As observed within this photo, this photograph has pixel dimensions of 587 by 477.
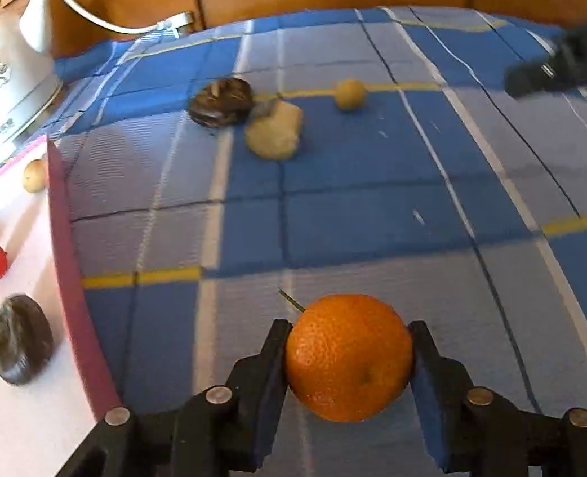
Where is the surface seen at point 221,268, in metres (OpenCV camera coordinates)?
(-0.035, 0.015, 0.165)

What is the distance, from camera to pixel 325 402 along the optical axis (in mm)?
90

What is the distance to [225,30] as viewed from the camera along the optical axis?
36.8 centimetres

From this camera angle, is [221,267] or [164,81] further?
[164,81]

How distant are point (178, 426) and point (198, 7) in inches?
19.52

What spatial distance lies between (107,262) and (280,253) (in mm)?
100

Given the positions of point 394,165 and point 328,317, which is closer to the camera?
point 328,317

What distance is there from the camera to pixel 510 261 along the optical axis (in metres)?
0.148

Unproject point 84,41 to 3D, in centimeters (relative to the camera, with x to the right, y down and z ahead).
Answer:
(-33.1, -29.0, 39.1)

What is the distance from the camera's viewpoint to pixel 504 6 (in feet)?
1.236

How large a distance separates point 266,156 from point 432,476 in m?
0.189

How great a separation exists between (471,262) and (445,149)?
0.088m

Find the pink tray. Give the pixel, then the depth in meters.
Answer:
[63,230], 0.172 meters

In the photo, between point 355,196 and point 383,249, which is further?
point 355,196

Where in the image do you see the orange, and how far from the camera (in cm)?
(348,357), 8.8 cm

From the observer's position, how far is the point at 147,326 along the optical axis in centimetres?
14.9

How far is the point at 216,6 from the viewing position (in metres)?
0.391

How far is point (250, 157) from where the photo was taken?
0.703 feet

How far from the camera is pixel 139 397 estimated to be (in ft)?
0.420
